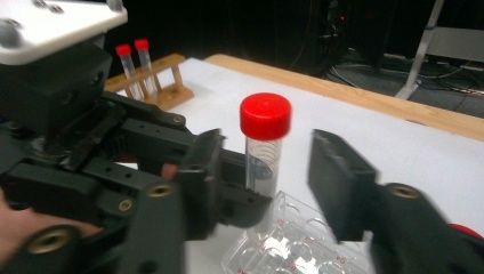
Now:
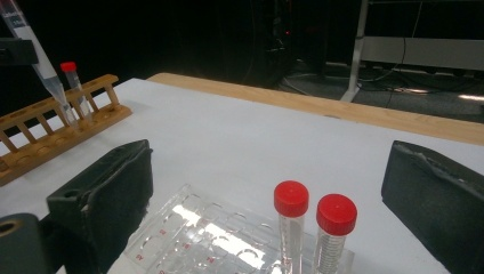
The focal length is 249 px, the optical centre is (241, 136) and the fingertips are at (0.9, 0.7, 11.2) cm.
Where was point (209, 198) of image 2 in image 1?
[308, 211]
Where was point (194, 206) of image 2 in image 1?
[292, 217]
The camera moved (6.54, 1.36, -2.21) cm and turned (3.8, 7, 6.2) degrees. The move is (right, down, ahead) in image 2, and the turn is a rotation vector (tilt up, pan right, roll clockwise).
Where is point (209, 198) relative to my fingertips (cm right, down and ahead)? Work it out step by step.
Same point in image 1: (308, 211)
Lens distortion: small
Corrected for the turn = (308, 211) rotated by (-3.8, -7, -6.2) degrees = (286, 221)
Parallax in x = 286 - 209 = 77 px
Pixels from centre = 286 - 241 = 45 px
Depth = (focal length * move right - pixels from centre * move ahead) / parallax = (249 * 6.54 - 45 * (-2.21)) / 77 = (1628.46 - (-99.45)) / 77 = 1727.91 / 77 = 22.4 cm
Right of the camera = (x - centre x) * depth / focal length = (209 - 241) * 22.4 / 249 = -2.9 cm
Down from the camera = (y - centre y) * depth / focal length = (198 - 136) * 22.4 / 249 = 5.6 cm
Offset = (right, down, depth) - fingertips = (-2.9, 5.6, 22.4) - (0.9, 0.7, 11.2) = (-3.8, 4.9, 11.2) cm
Is that point where the fingertips would close? no
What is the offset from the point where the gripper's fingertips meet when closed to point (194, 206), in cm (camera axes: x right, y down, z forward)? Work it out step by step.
Same point in image 1: (292, 217)
Lens distortion: small
Corrected for the turn = (292, 217) rotated by (-3.8, -7, -6.2) degrees = (271, 229)
Parallax in x = 271 - 194 = 77 px
Pixels from centre = 271 - 241 = 30 px
Depth = (focal length * move right - pixels from centre * move ahead) / parallax = (249 * 6.54 - 30 * (-2.21)) / 77 = (1628.46 - (-66.3)) / 77 = 1694.76 / 77 = 22.0 cm
Right of the camera = (x - centre x) * depth / focal length = (194 - 241) * 22.0 / 249 = -4.2 cm
Down from the camera = (y - centre y) * depth / focal length = (206 - 136) * 22.0 / 249 = 6.2 cm
Offset = (right, down, depth) - fingertips = (-4.2, 6.2, 22.0) - (0.9, 0.7, 11.2) = (-5.1, 5.5, 10.8) cm
Is that point where the fingertips would close? no
